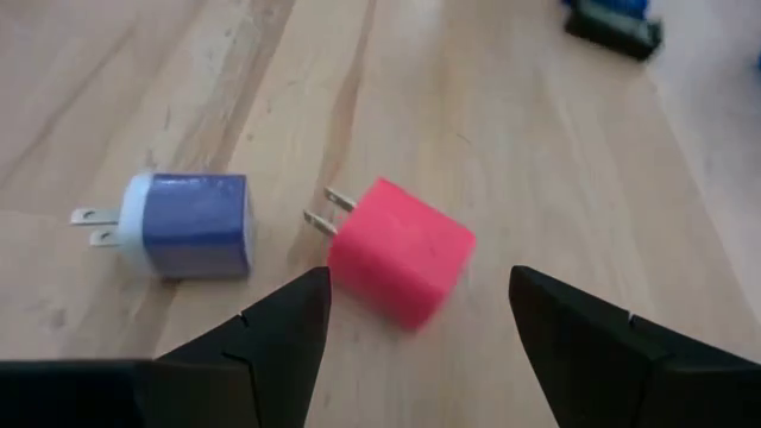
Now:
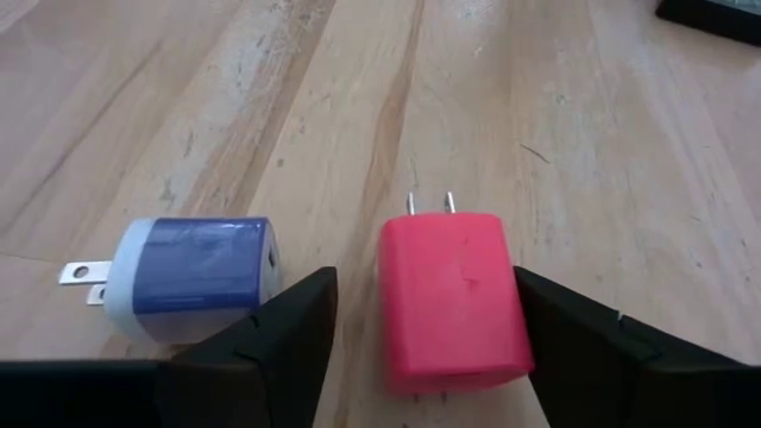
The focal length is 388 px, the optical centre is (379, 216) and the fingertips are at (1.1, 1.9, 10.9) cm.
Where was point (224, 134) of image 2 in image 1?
[199, 111]
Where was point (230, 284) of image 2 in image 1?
[220, 225]
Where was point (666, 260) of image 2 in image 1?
[558, 219]
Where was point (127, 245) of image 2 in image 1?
[134, 193]
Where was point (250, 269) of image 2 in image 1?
[236, 213]
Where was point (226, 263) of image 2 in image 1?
[216, 208]
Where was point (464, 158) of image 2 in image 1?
[407, 140]
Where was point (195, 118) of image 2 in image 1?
[172, 95]
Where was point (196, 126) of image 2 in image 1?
[174, 103]
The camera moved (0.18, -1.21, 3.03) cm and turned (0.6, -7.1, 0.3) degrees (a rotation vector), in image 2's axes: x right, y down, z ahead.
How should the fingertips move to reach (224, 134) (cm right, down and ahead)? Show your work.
In image 1: (199, 111)
Lens distortion: small
With the camera's turn undone = (199, 111) rotated by (-0.6, 7.1, -0.3) degrees = (254, 121)
Shift in x = 254 - 224 = 30 px
Pixels from centre = 254 - 379 = -125 px
Depth = (focal length * move right - pixels from centre * move ahead) / shift = (388 * 0.18 - (-125) * 3.03) / 30 = (69.84 - (-378.75)) / 30 = 448.59 / 30 = 15.0 cm
Right of the camera = (x - centre x) * depth / focal length = (224 - 379) * 15.0 / 388 = -6.0 cm
Down from the camera = (y - centre y) * depth / focal length = (134 - 216) * 15.0 / 388 = -3.2 cm
From the fingertips = (right, down, depth) - fingertips = (-6.0, -3.2, 15.0) - (1.1, 1.9, 10.9) = (-7.1, -5.1, 4.1) cm
Is that point where the fingertips would close? no
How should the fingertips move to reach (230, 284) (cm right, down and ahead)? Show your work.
In image 1: (220, 225)
Lens distortion: small
With the camera's turn undone = (220, 225) rotated by (-0.6, 7.1, -0.3) degrees = (274, 229)
Shift in y = 229 - 284 = -55 px
Pixels from centre = 229 - 216 = 13 px
Depth = (focal length * move down - pixels from centre * move ahead) / shift = (388 * (-1.21) - 13 * 3.03) / (-55) = (-469.48 - 39.39) / (-55) = -508.87 / (-55) = 9.3 cm
Right of the camera = (x - centre x) * depth / focal length = (230 - 379) * 9.3 / 388 = -3.6 cm
Down from the camera = (y - centre y) * depth / focal length = (284 - 216) * 9.3 / 388 = 1.6 cm
From the fingertips = (right, down, depth) - fingertips = (-3.6, 1.6, 9.3) - (1.1, 1.9, 10.9) = (-4.7, -0.3, -1.6) cm
Is that point where the fingertips would close? maybe
